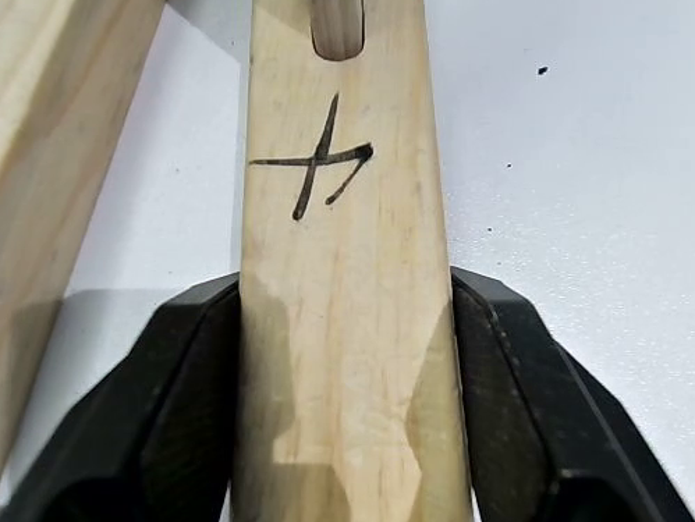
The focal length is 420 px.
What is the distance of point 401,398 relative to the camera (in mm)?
78

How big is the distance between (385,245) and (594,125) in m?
0.077

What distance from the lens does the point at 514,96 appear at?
0.122 metres

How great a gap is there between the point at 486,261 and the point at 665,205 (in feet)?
0.164

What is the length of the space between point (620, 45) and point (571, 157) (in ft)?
0.141

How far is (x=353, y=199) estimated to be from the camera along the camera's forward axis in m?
0.091

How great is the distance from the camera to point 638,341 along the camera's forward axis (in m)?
0.103

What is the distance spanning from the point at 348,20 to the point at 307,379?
77 mm

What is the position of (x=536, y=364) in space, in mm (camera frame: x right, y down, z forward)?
(27, 15, 62)

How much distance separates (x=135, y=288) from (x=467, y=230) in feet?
0.292

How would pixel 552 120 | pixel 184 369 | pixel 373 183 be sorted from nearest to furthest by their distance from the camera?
1. pixel 184 369
2. pixel 373 183
3. pixel 552 120

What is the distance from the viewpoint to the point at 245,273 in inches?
3.45

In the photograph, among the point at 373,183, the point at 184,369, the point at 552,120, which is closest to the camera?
the point at 184,369

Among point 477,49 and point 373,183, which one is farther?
point 477,49

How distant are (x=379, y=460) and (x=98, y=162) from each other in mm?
106

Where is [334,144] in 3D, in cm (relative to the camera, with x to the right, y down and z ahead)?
(-0.3, -2.6, 9.5)

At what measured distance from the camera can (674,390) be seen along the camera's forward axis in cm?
10.0

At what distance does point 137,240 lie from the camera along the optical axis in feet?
0.376

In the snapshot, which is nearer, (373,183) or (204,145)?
(373,183)

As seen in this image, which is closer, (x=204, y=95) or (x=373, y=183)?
(x=373, y=183)

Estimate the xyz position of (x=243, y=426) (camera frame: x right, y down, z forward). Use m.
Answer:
(-0.020, 0.031, 0.079)

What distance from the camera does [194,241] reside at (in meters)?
0.114

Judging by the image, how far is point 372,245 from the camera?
0.088 metres
